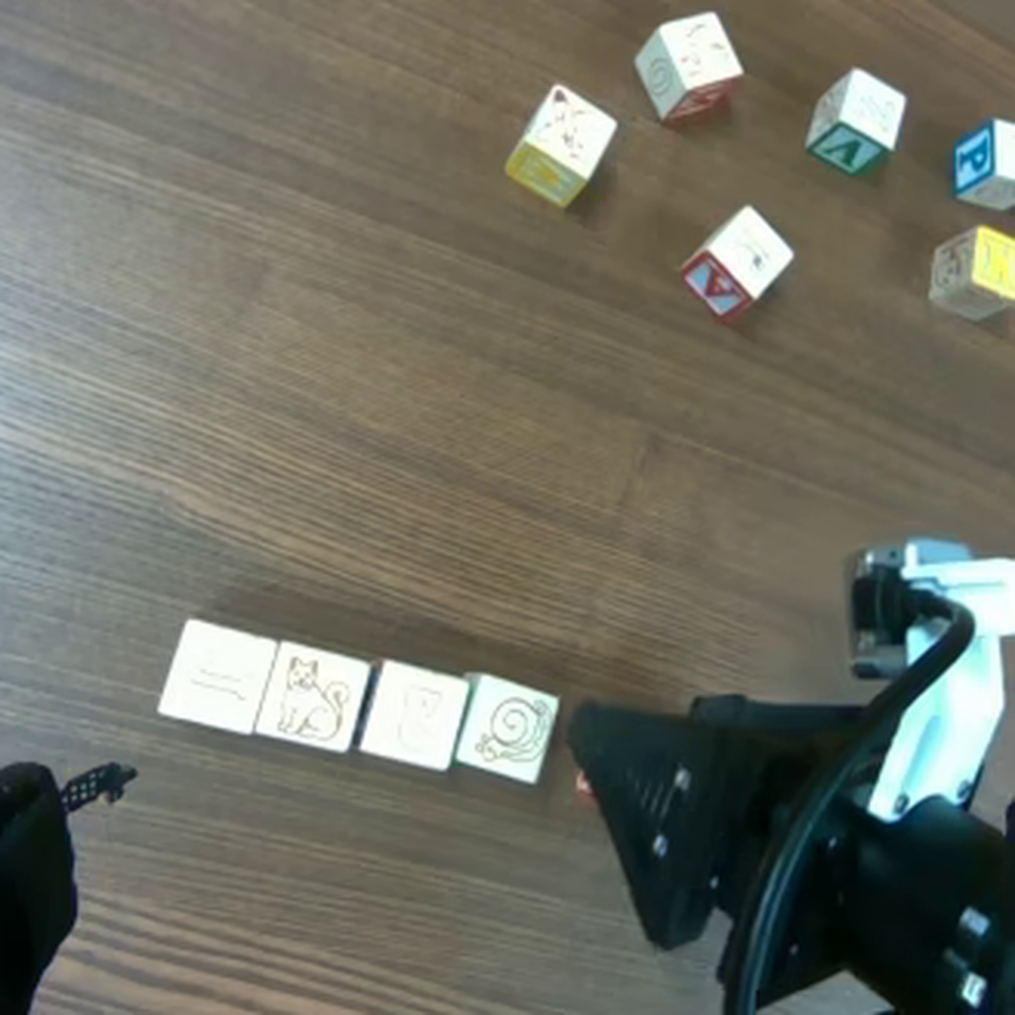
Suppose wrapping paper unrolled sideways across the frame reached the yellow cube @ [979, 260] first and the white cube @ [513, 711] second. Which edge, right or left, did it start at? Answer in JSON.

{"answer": "right"}

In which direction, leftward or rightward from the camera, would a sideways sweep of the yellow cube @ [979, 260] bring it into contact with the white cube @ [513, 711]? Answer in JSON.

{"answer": "leftward"}

